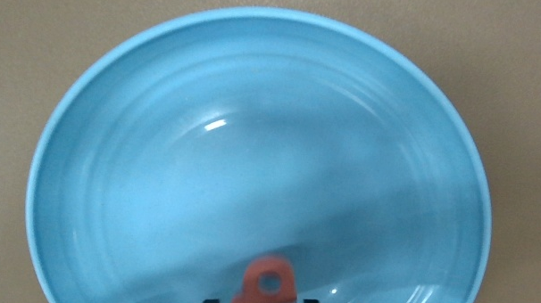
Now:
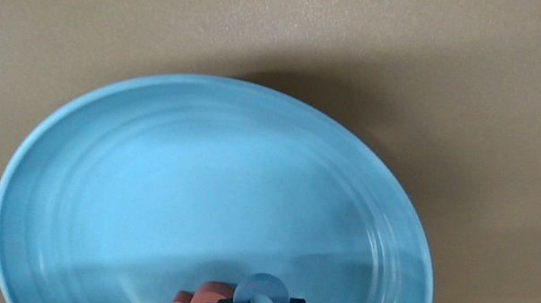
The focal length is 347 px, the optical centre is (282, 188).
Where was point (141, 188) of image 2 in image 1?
[166, 164]
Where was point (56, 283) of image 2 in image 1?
[100, 288]
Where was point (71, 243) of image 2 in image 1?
[108, 241]
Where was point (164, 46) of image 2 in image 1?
[161, 13]
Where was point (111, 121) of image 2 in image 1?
[125, 94]
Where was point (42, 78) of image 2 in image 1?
[48, 76]
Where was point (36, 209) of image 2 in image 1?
[66, 208]
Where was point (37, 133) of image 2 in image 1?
[56, 114]
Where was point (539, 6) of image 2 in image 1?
out of view
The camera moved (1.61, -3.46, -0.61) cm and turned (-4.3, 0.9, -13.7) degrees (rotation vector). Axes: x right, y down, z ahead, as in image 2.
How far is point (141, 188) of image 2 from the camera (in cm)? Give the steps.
In image 1: (166, 164)
Lens distortion: small
With the camera's turn undone = (166, 164) rotated by (4.3, -0.9, 13.7) degrees = (171, 110)
Parallax in y = 110 - 188 = -78 px
Pixels from centre = 110 - 188 = -78 px
Depth = (focal length × move down - pixels from centre × move ahead) / parallax = (347 × (-3.46) - (-78) × (-0.61)) / (-78) = (-1200.62 - 47.58) / (-78) = -1248.2 / (-78) = 16.0 cm
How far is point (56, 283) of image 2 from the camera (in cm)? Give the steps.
In image 1: (100, 288)
Lens distortion: small
With the camera's turn undone = (100, 288) rotated by (4.3, -0.9, 13.7) degrees = (80, 215)
Parallax in y = 215 - 283 = -68 px
Pixels from centre = 215 - 188 = 27 px
Depth = (focal length × move down - pixels from centre × move ahead) / parallax = (347 × (-3.46) - 27 × (-0.61)) / (-68) = (-1200.62 - (-16.47)) / (-68) = -1184.15 / (-68) = 17.4 cm
